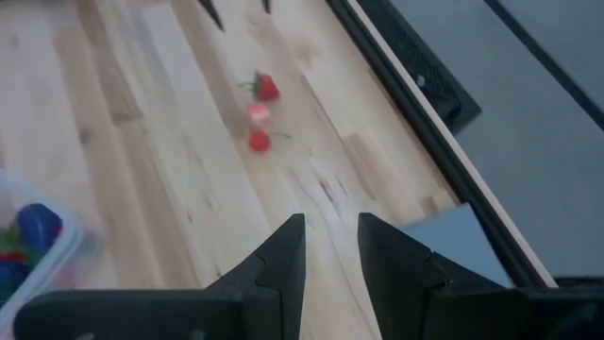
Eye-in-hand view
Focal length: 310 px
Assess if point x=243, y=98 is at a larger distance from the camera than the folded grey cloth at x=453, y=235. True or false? true
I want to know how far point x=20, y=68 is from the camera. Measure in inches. 16.6 in
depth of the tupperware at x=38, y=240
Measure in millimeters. 314 mm
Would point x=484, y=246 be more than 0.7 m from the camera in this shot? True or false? false
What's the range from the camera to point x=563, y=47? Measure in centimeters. 161.7 cm
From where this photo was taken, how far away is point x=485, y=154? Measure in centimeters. 135.8 cm
